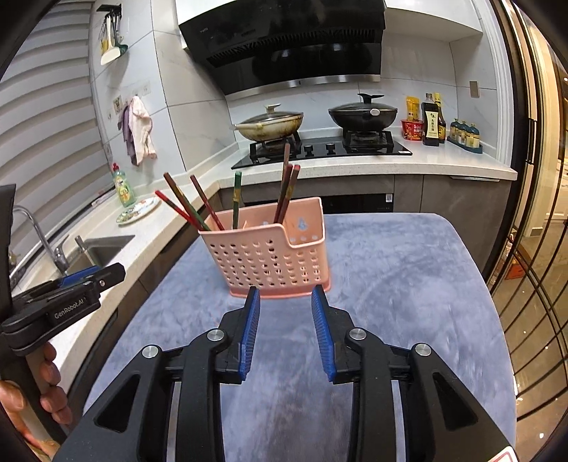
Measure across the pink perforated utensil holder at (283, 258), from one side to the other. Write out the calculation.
Physical size ≈ 15.6 cm
Edges: (258, 205), (271, 297)
Size in pixels = sqrt((271 - 258)^2 + (297 - 205)^2) = 93 px
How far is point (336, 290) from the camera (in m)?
0.355
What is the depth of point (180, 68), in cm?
68.4
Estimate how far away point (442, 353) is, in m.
0.209
